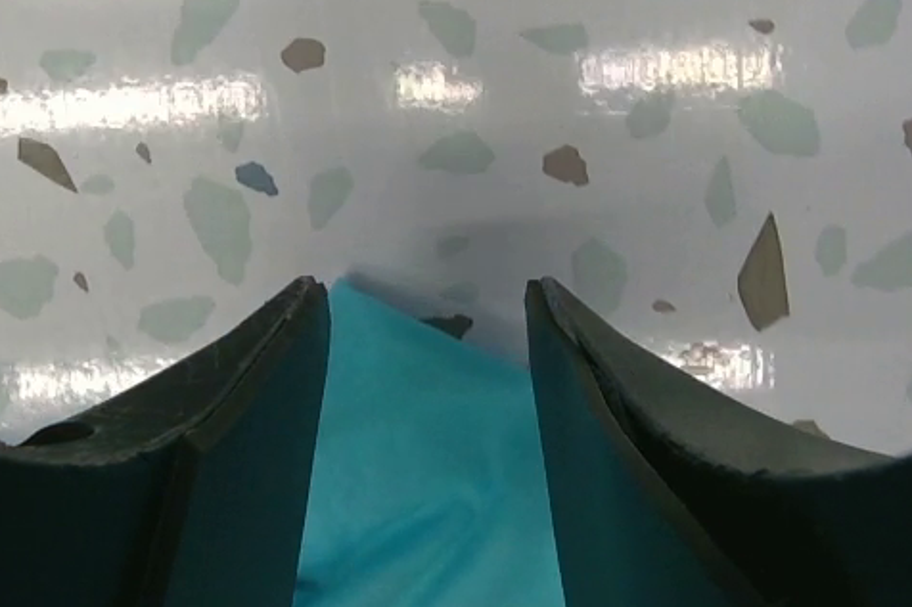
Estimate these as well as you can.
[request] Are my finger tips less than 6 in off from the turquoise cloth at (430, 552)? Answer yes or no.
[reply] yes
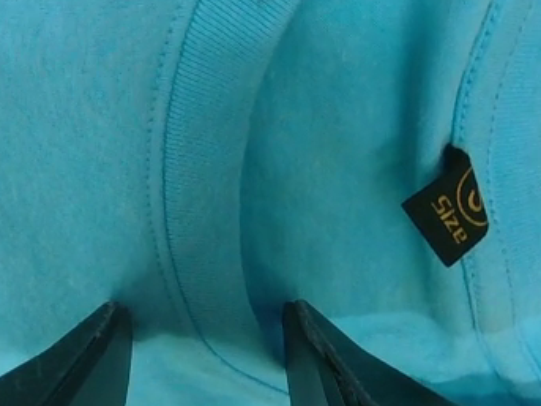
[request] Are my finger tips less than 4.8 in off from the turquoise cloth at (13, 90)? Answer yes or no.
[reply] yes
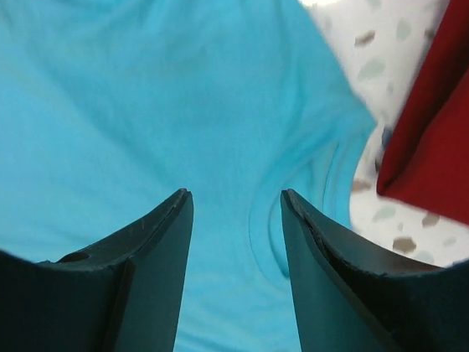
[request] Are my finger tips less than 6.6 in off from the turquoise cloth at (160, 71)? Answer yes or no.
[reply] yes
